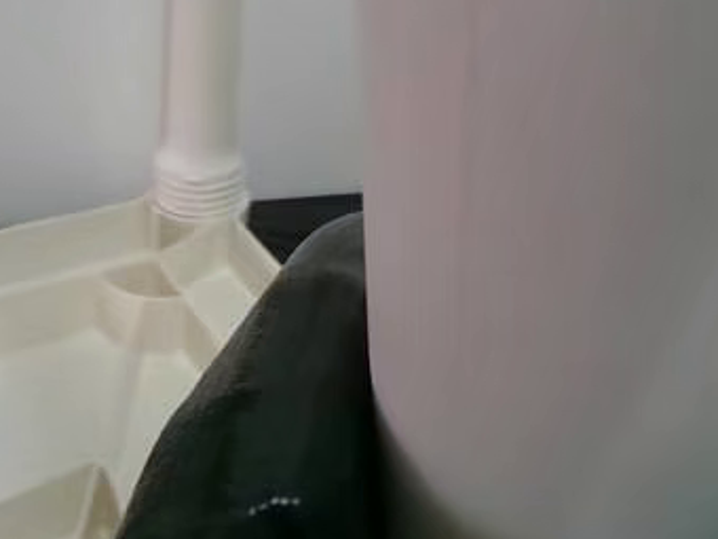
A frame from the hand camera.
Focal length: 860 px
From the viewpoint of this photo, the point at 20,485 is 13.5 inches away.
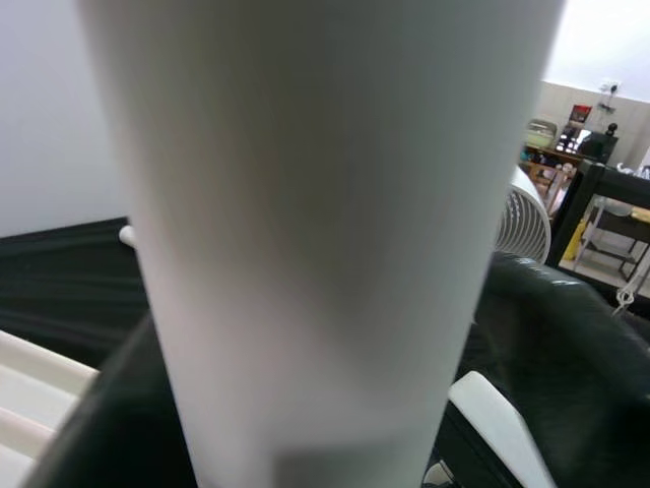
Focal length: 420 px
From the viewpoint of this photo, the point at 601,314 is 2.5 inches away.
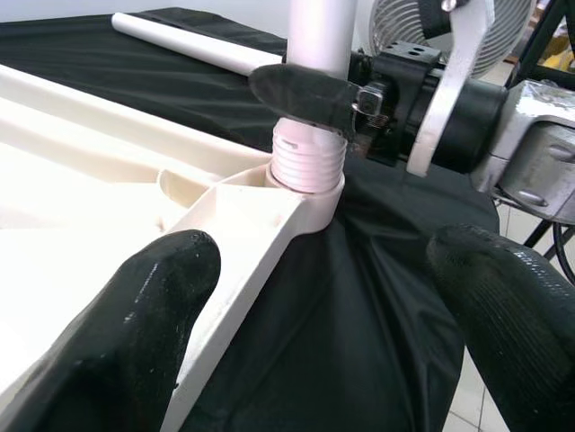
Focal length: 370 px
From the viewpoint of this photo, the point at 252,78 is 7.6 inches away.
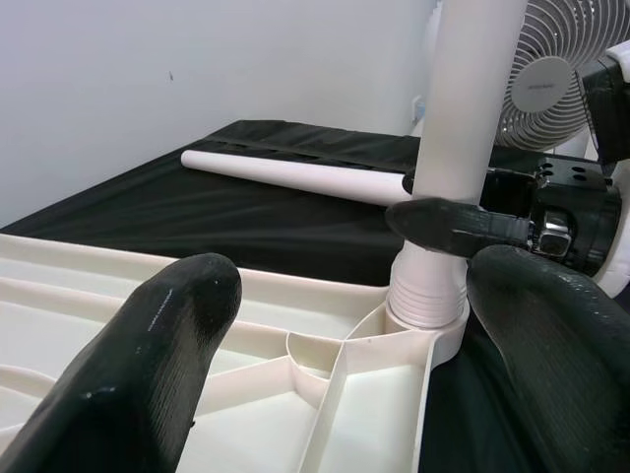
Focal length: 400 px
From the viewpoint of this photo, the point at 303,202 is 18.9 inches away.
